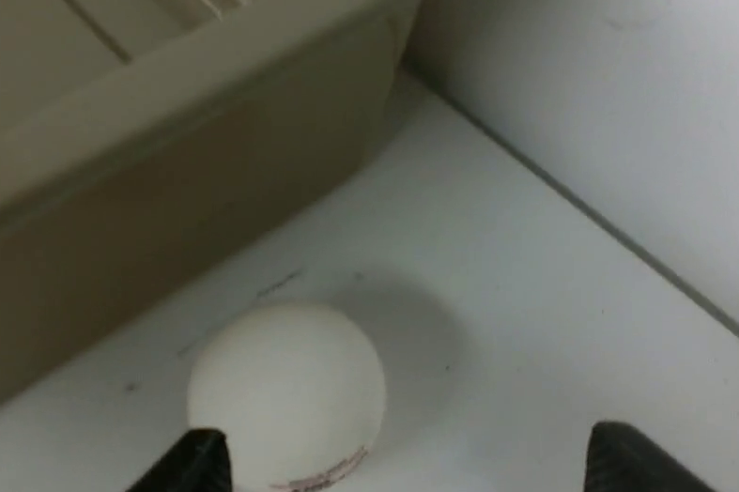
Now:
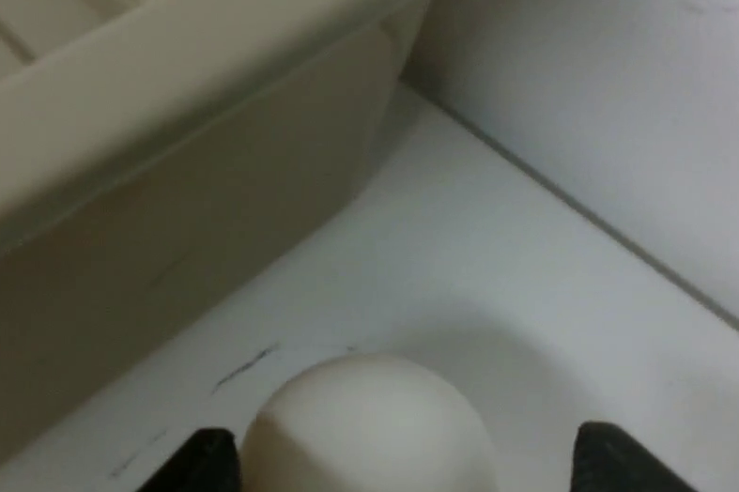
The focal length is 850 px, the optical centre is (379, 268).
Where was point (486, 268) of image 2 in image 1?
[461, 219]
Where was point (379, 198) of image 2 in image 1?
[382, 164]
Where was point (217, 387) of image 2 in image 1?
[252, 299]
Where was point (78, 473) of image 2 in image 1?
[149, 355]
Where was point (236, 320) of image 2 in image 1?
[268, 252]
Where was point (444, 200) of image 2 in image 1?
[432, 167]
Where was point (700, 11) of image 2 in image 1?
[621, 27]
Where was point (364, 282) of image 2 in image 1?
[367, 227]
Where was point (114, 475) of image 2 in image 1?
[175, 357]
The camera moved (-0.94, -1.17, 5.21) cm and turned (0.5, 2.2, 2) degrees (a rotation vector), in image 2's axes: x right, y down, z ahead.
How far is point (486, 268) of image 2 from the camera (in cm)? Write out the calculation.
Match in image 1: (461, 219)
Lens distortion: small
Corrected for the turn = (461, 219) rotated by (-0.5, -2.2, -2) degrees = (427, 224)
Parallax in x = 427 - 486 = -59 px
Pixels from centre = 427 - 379 = 48 px
Depth = (focal length · move right - pixels from centre · move ahead) / parallax = (850 · (-0.94) - 48 · 5.21) / (-59) = (-799 - 250.08) / (-59) = -1049.08 / (-59) = 17.8 cm
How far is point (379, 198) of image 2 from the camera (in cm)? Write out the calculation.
Match in image 1: (382, 164)
Lens distortion: small
Corrected for the turn = (382, 164) rotated by (-0.5, -2.2, -2) degrees = (346, 172)
Parallax in x = 346 - 379 = -33 px
Pixels from centre = 346 - 379 = -33 px
Depth = (focal length · move right - pixels from centre · move ahead) / parallax = (850 · (-0.94) - (-33) · 5.21) / (-33) = (-799 - (-171.93)) / (-33) = -627.07 / (-33) = 19.0 cm
